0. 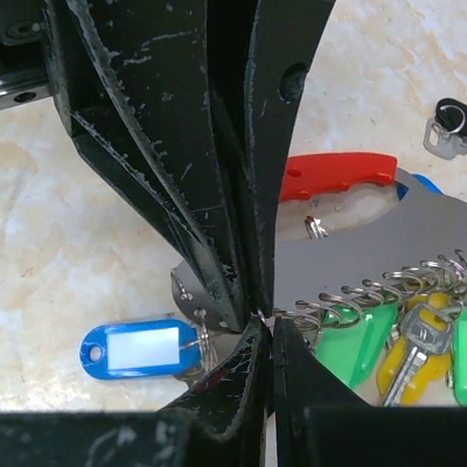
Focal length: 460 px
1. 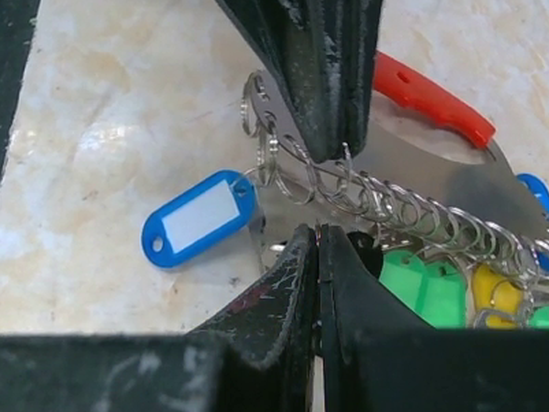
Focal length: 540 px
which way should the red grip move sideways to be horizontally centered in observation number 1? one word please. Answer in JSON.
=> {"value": "left"}
